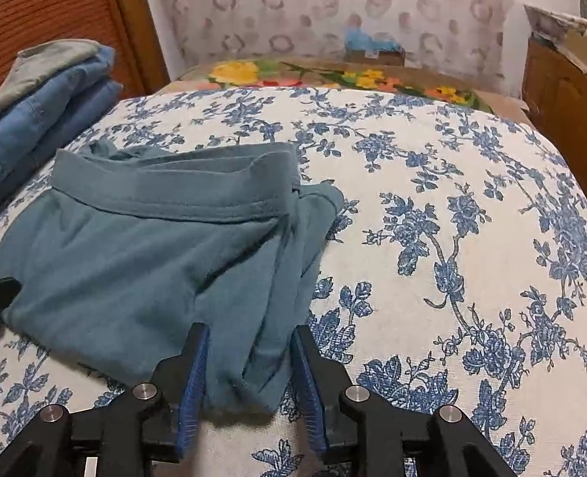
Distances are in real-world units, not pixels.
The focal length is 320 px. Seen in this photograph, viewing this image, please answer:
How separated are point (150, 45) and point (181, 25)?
0.862 ft

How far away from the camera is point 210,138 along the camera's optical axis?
10.16 inches

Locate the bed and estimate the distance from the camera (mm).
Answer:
(462, 270), 149 mm

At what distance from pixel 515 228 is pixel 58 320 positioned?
273 mm

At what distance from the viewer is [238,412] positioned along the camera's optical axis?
4.28 inches

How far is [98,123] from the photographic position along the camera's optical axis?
335 millimetres

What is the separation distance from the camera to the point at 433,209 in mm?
180

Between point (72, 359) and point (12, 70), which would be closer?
point (72, 359)

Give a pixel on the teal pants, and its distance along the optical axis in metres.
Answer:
(165, 265), 0.143 metres

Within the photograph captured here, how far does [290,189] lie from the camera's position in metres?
0.154

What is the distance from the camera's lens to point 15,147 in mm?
221

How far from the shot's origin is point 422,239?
165mm

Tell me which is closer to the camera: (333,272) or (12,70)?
(333,272)

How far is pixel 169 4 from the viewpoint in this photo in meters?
1.615

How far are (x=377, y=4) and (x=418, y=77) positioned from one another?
2.635 ft

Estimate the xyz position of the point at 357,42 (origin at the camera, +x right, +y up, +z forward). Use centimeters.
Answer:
(41.7, 115.0, 157.8)

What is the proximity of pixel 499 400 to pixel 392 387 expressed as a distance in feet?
0.172

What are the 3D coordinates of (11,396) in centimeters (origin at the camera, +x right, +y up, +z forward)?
(-15.3, -8.8, 10.4)

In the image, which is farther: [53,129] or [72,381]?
[53,129]
